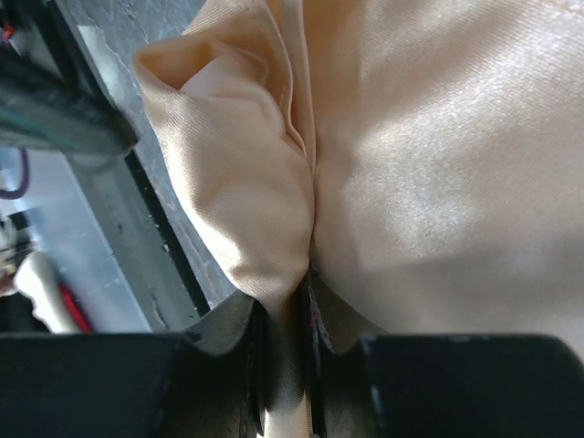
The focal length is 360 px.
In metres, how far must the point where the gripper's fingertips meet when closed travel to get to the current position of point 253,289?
0.05

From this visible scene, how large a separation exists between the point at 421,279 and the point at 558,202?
0.151 ft

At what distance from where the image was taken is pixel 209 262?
0.21 m

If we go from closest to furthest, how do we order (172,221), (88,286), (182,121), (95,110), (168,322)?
(95,110) → (182,121) → (172,221) → (168,322) → (88,286)

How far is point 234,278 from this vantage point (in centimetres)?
10.2

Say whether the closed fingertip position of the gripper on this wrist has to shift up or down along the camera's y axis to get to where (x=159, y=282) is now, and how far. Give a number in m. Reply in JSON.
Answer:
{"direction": "down", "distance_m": 0.029}

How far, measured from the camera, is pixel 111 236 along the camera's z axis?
0.32 m

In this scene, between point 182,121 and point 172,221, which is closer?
point 182,121

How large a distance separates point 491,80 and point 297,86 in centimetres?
5.5

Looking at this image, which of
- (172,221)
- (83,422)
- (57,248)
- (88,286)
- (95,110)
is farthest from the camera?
(57,248)

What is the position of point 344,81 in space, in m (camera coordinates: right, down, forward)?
(0.016, -0.042, 0.108)

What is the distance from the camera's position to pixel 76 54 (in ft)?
0.78

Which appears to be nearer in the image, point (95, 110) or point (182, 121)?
point (95, 110)

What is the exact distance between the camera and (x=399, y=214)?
0.11 meters

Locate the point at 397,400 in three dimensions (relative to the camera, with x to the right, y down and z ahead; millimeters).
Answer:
(9, 16, 31)

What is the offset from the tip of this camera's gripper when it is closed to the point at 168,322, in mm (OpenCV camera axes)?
(-101, 66, 150)

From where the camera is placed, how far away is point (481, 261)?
100mm

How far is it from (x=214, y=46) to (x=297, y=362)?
0.10 meters

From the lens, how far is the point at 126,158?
0.25 m

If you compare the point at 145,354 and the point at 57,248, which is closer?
the point at 145,354

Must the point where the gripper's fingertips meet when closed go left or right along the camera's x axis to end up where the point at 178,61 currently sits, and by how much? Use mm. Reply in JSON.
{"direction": "left", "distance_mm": 30}

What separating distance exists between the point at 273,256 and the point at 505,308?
0.07 metres

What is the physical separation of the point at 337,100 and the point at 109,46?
0.525ft

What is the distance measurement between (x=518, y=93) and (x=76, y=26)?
0.823 feet

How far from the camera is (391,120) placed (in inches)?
4.05

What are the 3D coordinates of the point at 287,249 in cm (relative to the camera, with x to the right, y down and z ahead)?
(-0.1, 0.9, 10.7)

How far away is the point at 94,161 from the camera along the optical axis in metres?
0.28
